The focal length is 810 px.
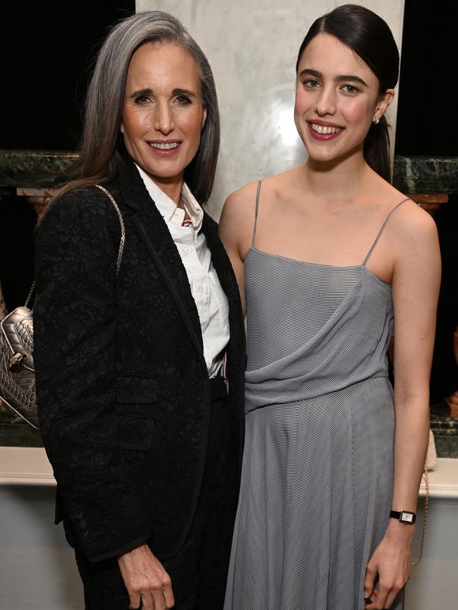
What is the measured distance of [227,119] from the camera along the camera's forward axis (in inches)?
108

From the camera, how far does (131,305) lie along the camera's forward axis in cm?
178

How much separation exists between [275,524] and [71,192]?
101 centimetres

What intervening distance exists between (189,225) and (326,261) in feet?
1.18

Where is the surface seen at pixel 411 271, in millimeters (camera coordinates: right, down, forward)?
(447, -82, 1980)

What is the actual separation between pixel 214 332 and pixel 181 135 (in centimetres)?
48

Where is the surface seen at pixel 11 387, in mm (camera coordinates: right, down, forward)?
(-540, 206, 2006)

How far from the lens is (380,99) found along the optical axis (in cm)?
204

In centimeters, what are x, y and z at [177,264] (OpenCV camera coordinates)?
(-12, -9, 183)

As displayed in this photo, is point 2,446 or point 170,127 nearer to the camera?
point 170,127

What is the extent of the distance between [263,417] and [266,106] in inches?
44.9

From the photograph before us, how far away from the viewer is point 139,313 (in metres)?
1.79

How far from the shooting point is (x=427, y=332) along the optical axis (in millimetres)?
1995

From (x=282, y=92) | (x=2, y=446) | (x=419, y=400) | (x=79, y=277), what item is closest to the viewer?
(x=79, y=277)

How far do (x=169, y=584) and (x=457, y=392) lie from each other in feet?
6.14

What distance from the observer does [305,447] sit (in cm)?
206

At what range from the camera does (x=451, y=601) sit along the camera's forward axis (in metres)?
2.99

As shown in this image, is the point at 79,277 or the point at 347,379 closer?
the point at 79,277

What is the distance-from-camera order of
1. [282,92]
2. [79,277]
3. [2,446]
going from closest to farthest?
[79,277] < [282,92] < [2,446]

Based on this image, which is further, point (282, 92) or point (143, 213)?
point (282, 92)

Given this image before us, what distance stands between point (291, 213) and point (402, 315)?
0.42m

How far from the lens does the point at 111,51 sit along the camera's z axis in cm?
187

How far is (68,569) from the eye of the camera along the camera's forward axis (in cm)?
306
